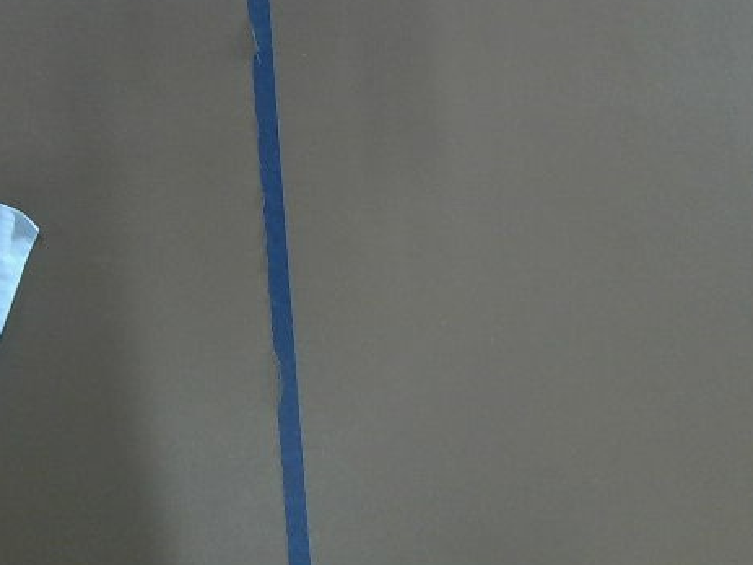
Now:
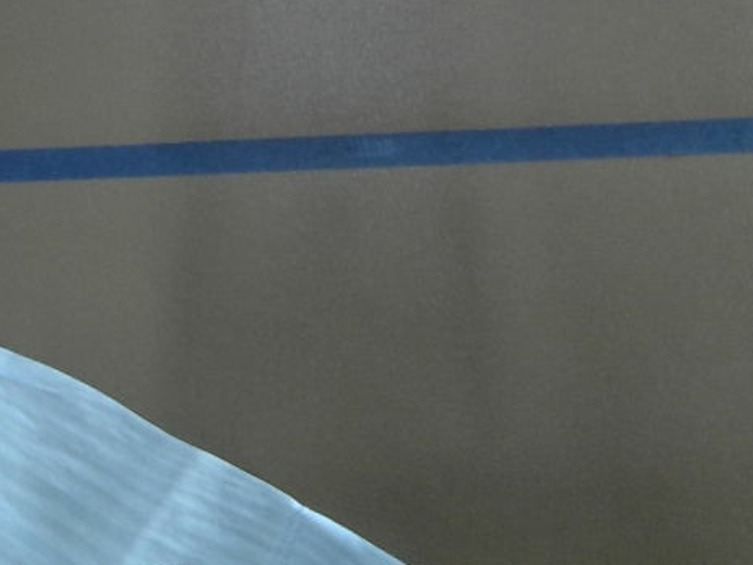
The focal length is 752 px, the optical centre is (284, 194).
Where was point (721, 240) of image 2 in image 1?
[183, 22]
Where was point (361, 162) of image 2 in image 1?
out of view
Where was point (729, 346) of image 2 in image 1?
[181, 82]
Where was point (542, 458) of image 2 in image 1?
[76, 146]
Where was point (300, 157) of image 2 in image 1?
out of view
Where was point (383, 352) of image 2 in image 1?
out of view
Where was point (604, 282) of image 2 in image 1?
[116, 49]
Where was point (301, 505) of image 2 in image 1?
out of view
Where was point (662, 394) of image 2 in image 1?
[142, 110]
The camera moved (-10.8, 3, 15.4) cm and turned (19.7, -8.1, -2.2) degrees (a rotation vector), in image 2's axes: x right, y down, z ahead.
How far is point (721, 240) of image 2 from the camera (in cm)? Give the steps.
Match in image 1: (183, 22)
Lens distortion: small
Corrected for the turn = (183, 22) rotated by (-19.7, 8.1, 2.2) degrees = (293, 283)
Shift in x = 293 - 721 = -428 px
Pixels from centre = 293 - 284 = 9 px
Depth = (focal length × move right - pixels from centre × move ahead) / shift = (752 × (-10.8) - 9 × 15.4) / (-428) = (-8121.6 - 138.6) / (-428) = -8260.2 / (-428) = 19.3 cm
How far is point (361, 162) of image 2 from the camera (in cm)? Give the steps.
Match in image 1: out of view, so can't triangulate
Depth ≈ 20.7 cm
